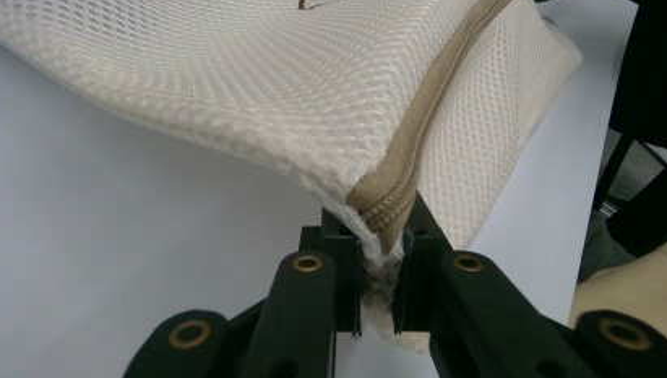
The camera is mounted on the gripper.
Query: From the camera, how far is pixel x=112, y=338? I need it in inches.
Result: Depth: 4.2 inches.
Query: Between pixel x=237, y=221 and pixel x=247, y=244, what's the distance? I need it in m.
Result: 0.010 meters or so.
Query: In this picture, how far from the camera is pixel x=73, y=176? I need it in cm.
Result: Roughly 12.8 centimeters from the viewpoint.
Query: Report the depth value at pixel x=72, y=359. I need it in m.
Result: It's 0.101 meters away.
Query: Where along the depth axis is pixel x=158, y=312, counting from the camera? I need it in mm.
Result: 113 millimeters or so.
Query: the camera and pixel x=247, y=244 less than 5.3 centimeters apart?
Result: nope
